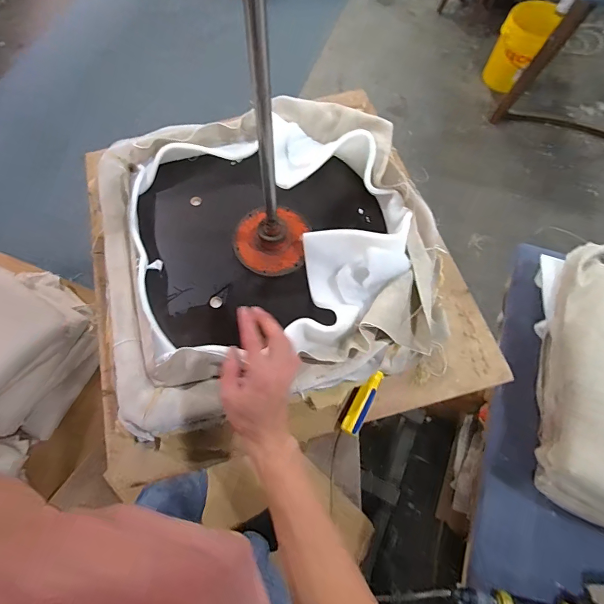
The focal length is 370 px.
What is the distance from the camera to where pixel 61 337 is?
1185 millimetres

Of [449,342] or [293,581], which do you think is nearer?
[293,581]

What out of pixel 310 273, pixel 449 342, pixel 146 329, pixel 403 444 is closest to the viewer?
pixel 146 329

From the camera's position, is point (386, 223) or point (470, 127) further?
point (470, 127)

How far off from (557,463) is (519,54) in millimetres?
2226

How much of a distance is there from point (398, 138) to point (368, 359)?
6.799 feet

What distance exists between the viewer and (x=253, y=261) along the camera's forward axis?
2.109 ft

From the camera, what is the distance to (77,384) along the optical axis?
1421mm

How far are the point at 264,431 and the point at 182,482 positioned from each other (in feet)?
1.50

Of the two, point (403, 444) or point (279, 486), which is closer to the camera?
point (279, 486)

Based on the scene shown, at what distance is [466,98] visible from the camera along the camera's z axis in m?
2.14

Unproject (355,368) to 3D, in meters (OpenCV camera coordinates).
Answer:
(0.080, 0.101, 0.602)

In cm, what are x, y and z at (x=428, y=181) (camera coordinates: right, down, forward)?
(75.3, -73.8, 227.5)

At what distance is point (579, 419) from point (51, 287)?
171.3 cm

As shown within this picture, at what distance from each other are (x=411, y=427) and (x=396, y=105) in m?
1.88

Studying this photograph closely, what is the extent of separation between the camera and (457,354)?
0.70 meters

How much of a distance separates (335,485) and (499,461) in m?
0.56

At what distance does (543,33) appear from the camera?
6.347ft

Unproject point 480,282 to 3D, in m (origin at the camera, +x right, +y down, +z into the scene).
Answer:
(0.900, -0.113, 1.993)

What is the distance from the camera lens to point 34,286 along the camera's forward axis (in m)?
1.36

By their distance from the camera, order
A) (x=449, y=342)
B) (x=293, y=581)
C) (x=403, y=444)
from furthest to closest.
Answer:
(x=403, y=444) > (x=449, y=342) > (x=293, y=581)

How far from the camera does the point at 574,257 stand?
0.91 metres

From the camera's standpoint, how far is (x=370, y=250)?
580 millimetres
